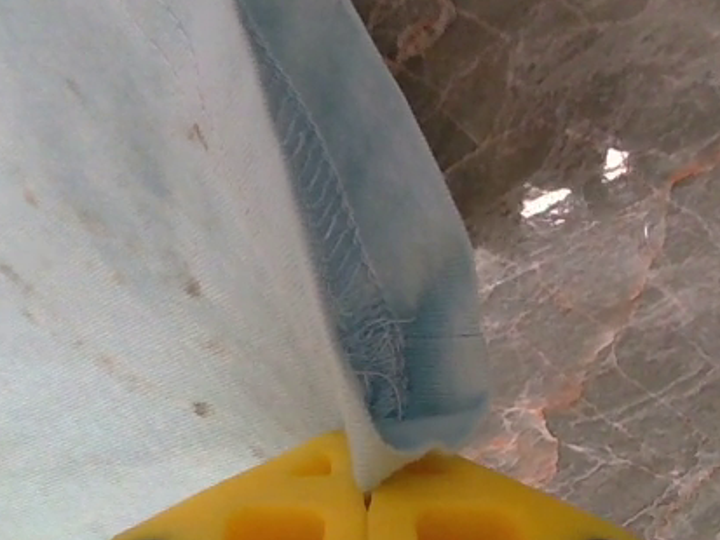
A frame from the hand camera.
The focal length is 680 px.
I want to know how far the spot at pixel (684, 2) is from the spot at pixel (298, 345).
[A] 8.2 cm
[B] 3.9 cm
[A] 8.2 cm
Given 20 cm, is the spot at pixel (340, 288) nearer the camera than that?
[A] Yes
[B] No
[A] Yes
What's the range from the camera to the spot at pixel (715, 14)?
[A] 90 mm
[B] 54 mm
[A] 90 mm
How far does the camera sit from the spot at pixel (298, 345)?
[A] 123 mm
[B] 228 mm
[A] 123 mm
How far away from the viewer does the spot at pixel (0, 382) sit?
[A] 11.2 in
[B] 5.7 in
[B] 5.7 in
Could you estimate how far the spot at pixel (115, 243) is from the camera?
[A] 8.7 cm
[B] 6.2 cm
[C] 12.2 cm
[C] 12.2 cm
